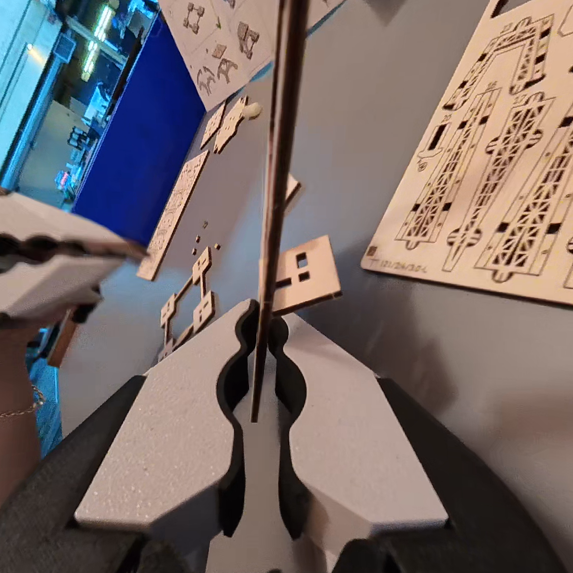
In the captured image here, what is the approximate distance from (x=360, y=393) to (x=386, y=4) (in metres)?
0.26

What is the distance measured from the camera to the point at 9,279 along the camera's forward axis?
18.0 centimetres

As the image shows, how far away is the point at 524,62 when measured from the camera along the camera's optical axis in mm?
151

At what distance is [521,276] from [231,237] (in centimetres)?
22.4

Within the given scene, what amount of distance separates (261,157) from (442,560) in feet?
1.02

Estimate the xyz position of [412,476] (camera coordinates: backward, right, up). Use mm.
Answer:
(-69, 23, -35)

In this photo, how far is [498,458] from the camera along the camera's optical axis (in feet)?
0.32

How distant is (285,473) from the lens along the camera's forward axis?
2.75 inches

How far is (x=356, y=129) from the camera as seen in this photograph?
22.7 centimetres

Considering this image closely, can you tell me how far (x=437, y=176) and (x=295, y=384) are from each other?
10.6 centimetres

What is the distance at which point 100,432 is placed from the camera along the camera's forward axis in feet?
0.24

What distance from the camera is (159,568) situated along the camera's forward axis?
0.05 metres

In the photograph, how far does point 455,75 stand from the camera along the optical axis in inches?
6.99

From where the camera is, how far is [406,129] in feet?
0.63

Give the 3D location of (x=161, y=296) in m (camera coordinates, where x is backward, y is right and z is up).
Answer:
(-0.397, -0.132, -0.013)

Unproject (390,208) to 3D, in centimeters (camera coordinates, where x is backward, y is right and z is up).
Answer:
(-17.2, 4.2, 3.1)
